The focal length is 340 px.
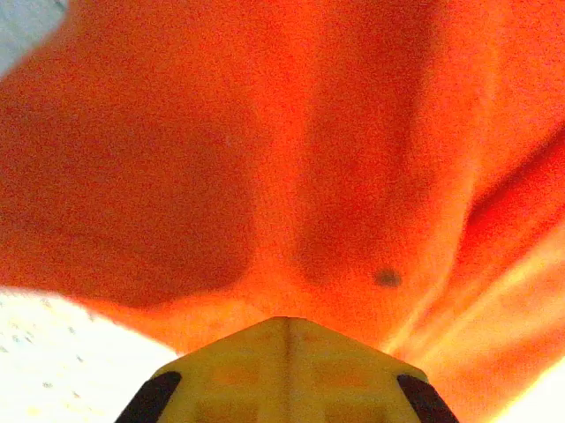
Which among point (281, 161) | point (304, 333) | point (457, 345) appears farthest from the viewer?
point (457, 345)

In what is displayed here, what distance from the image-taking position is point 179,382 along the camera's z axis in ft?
0.201

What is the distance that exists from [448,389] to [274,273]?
3.84 inches

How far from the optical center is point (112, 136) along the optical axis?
3.57 inches

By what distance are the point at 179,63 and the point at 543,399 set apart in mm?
220

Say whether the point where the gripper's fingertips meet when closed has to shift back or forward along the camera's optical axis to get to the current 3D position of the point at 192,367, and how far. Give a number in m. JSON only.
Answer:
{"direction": "back", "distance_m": 0.027}

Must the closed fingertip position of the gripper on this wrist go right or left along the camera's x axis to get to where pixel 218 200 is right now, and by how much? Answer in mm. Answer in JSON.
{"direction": "left", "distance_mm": 20}

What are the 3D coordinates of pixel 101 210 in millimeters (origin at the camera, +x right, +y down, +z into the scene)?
(-51, 0, 97)

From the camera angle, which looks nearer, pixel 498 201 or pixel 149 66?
pixel 149 66

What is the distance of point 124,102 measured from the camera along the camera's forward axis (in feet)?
0.290

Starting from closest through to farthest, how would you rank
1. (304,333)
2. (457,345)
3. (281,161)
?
1. (304,333)
2. (281,161)
3. (457,345)

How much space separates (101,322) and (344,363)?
0.079 metres

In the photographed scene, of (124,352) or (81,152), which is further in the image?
(124,352)

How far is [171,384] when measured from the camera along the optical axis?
0.199 feet

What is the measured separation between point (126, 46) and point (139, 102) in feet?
0.044

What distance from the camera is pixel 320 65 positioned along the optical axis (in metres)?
0.095

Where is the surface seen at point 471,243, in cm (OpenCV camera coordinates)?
(6.6, 1.1, 11.9)

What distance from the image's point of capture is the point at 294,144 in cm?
10.1

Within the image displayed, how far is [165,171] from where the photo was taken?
0.097 m

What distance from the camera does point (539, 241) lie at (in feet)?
0.391

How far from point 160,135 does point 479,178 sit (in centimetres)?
10.0

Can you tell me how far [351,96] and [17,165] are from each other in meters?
0.091

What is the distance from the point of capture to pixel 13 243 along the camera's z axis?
0.093 m

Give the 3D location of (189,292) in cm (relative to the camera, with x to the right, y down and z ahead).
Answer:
(-3.0, 2.6, 10.9)

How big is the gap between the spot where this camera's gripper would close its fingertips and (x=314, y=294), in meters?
0.024

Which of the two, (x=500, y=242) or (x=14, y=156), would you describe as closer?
(x=14, y=156)

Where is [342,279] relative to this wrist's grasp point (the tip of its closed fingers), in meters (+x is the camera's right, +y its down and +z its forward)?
(0.019, -0.012, 0.019)
